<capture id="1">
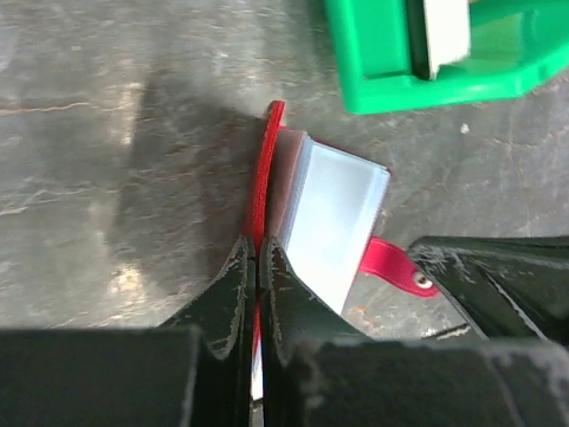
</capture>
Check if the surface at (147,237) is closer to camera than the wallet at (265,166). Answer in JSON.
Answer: {"answer": false}
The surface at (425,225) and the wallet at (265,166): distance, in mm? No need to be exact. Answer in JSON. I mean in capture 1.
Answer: {"answer_mm": 186}
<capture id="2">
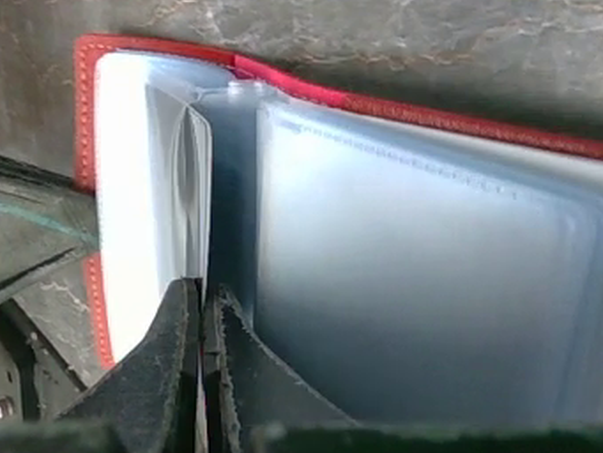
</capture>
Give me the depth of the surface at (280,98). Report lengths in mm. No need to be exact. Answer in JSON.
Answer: {"answer_mm": 138}
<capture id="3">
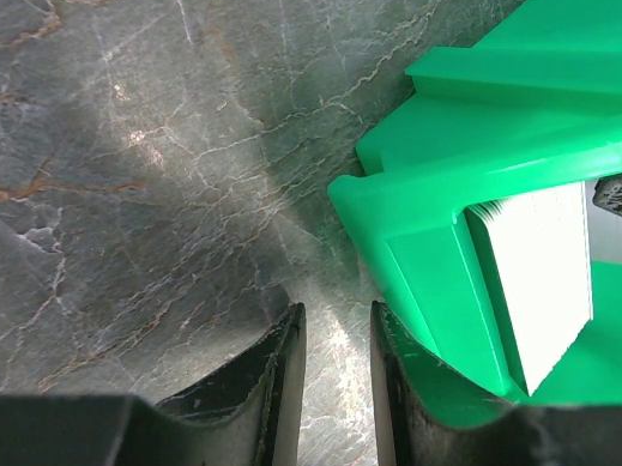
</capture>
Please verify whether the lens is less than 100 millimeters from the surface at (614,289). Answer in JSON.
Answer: {"answer": false}
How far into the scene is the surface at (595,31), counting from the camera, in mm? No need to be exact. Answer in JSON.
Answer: {"answer_mm": 122}
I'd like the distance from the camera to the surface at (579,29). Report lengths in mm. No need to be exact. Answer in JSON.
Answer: {"answer_mm": 129}
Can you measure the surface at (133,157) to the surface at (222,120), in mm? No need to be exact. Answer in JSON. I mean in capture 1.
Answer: {"answer_mm": 42}
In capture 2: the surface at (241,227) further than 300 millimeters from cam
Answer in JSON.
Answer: {"answer": false}
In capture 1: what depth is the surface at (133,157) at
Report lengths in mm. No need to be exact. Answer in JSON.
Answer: {"answer_mm": 180}
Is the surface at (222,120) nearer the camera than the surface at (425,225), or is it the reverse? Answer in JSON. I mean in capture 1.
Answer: {"answer": "surface at (222,120)"}
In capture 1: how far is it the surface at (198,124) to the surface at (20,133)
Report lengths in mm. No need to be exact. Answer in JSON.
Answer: {"answer_mm": 67}
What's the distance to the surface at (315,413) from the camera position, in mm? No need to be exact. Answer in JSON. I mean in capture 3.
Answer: {"answer_mm": 174}
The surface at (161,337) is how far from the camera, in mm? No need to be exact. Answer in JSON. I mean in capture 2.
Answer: {"answer_mm": 109}
